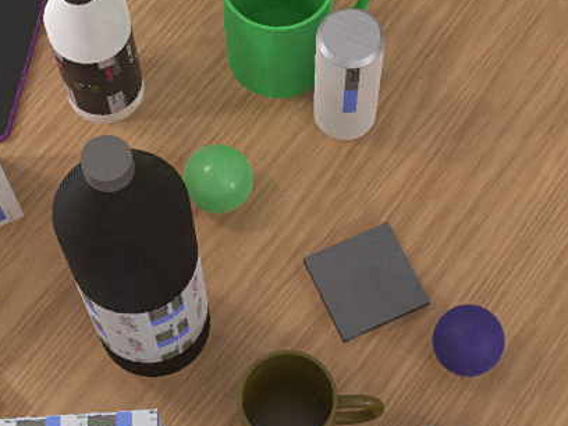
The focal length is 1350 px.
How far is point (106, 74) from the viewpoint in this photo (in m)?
1.08

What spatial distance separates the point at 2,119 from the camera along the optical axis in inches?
45.01

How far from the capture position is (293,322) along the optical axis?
1081 mm

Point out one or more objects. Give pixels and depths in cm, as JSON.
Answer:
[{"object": "tile", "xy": [365, 281], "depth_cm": 108.5}]

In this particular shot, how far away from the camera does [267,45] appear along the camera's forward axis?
1078 mm

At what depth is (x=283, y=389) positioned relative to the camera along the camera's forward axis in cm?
105.6

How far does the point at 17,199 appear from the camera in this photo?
1.12 meters

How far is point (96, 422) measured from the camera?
0.98 meters
